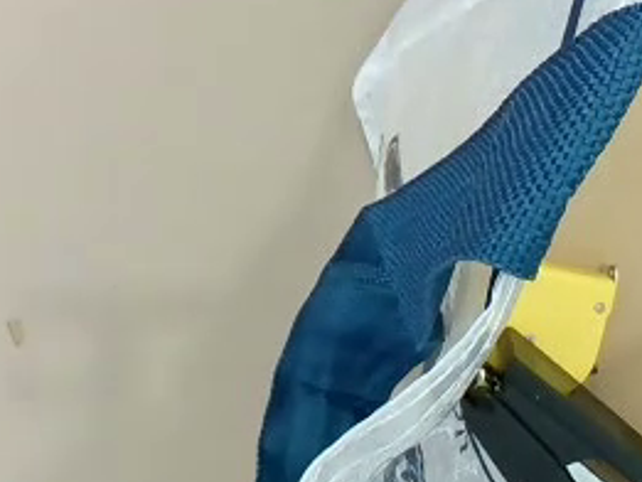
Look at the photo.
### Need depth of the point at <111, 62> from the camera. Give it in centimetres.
39.9cm

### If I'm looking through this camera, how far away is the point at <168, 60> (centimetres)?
39.9cm

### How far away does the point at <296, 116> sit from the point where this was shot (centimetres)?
39.7cm

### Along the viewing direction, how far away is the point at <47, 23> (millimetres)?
401mm

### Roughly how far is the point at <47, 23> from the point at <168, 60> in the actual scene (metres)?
0.063m

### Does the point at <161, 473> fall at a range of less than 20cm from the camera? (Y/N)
N

